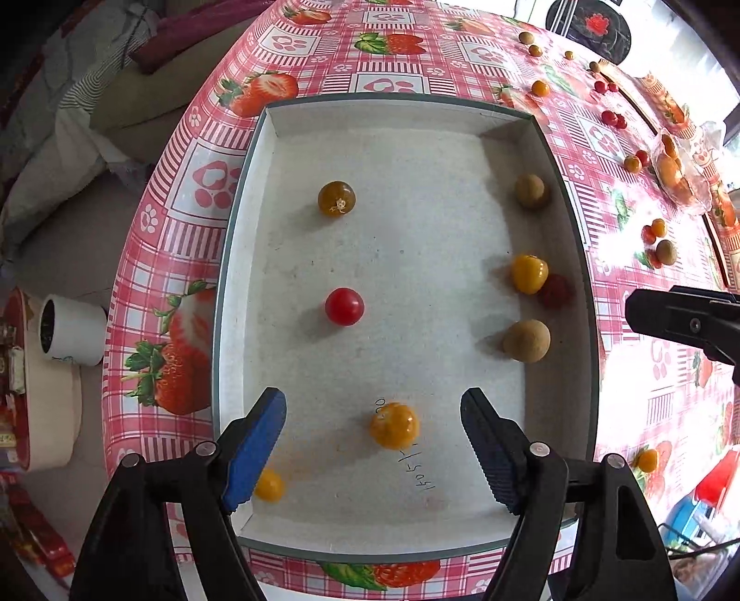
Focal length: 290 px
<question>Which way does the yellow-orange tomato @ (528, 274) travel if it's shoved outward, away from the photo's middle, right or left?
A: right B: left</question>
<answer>A</answer>
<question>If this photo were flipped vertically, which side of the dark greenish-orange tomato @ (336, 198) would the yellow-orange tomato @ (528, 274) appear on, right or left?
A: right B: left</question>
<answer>A</answer>
